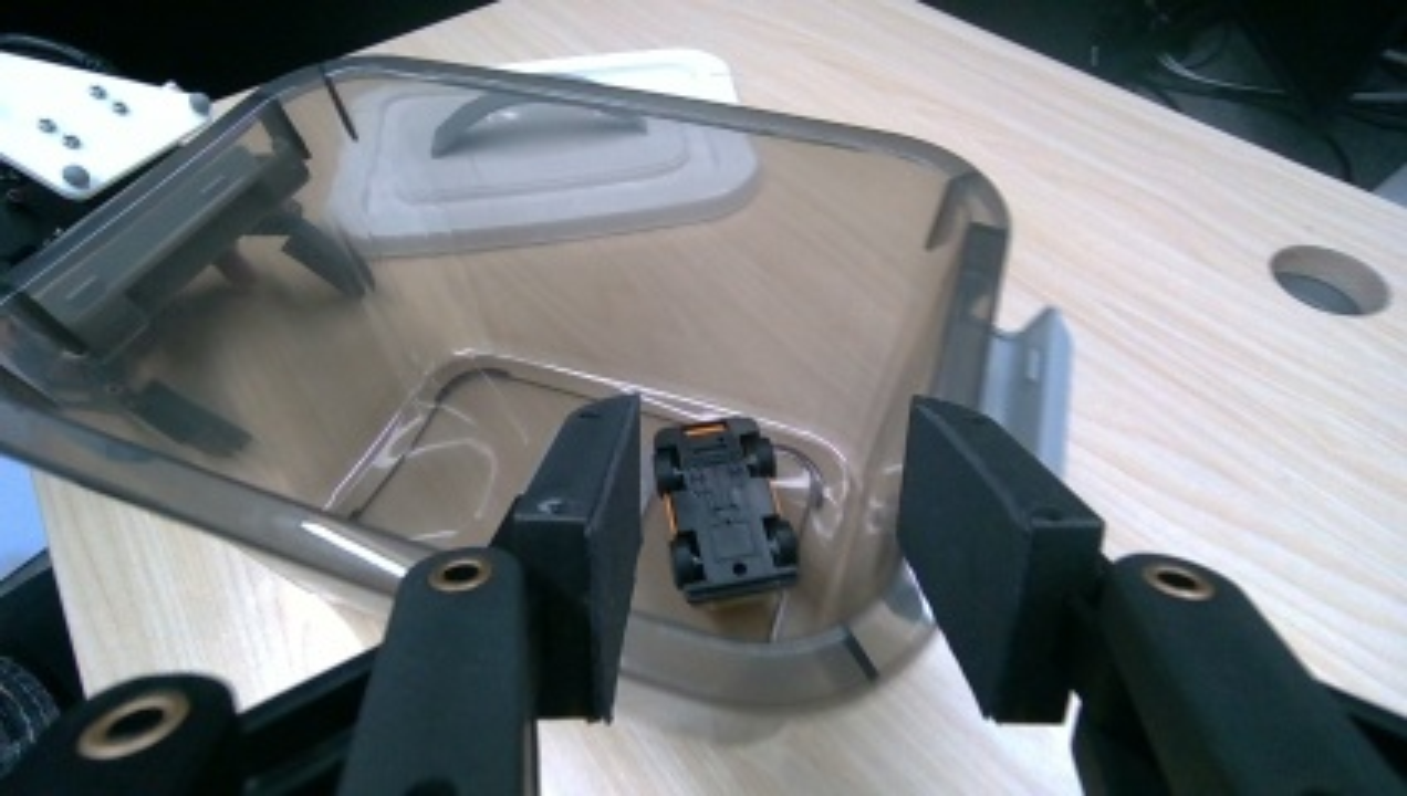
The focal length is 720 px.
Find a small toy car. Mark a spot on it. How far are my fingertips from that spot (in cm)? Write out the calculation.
Where the fingertips would meet: pixel (758, 453), depth: about 11.2 cm
Small toy car: pixel (721, 505), depth: about 24.3 cm
Ahead = object depth - fingertip depth = 24.3 - 11.2 = 13.1 cm
Right of the fingertips: about -0.2 cm
Down from the fingertips: about 2.7 cm
Distance = sqrt(ahead^2 + right^2 + down^2) = sqrt(13.1^2 + (-0.2)^2 + 2.7^2) = 13.4 cm
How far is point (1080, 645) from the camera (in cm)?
6.9
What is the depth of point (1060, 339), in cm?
18.1
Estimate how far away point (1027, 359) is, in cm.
18.4
